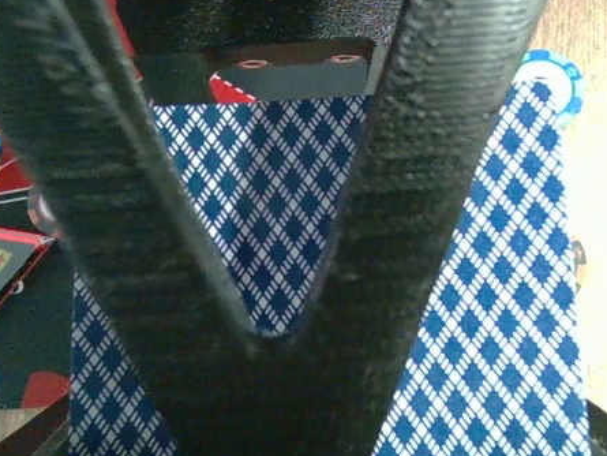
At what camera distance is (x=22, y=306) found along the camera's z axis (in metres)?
0.280

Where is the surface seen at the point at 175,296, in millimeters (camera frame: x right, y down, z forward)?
(-11, 6, 47)

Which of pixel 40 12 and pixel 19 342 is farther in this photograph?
pixel 19 342

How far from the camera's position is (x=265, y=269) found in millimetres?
69

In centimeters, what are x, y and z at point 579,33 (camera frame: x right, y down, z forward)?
(13.7, -9.6, 25.5)

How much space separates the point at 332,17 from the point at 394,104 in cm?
6.7

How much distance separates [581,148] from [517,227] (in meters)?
0.212

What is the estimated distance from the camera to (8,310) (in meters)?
0.281

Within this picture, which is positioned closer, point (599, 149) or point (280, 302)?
point (280, 302)

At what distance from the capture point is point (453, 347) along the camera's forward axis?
0.216ft

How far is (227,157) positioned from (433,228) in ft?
0.110

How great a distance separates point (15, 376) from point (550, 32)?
0.319 meters

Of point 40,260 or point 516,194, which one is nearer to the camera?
point 516,194

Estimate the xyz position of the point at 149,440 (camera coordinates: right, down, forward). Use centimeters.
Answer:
(-1.9, 2.6, 6.8)

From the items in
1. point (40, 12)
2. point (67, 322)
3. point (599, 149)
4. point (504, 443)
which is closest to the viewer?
point (40, 12)

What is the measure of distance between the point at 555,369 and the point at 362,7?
73 mm

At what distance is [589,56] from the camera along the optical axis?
25.2 cm

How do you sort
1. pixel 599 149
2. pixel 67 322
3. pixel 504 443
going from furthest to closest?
pixel 67 322
pixel 599 149
pixel 504 443

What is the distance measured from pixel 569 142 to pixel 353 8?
0.614 ft

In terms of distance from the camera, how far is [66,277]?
279mm

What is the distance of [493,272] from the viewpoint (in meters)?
0.066

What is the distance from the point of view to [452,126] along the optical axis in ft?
0.142

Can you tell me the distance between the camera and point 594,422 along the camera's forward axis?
6.9cm
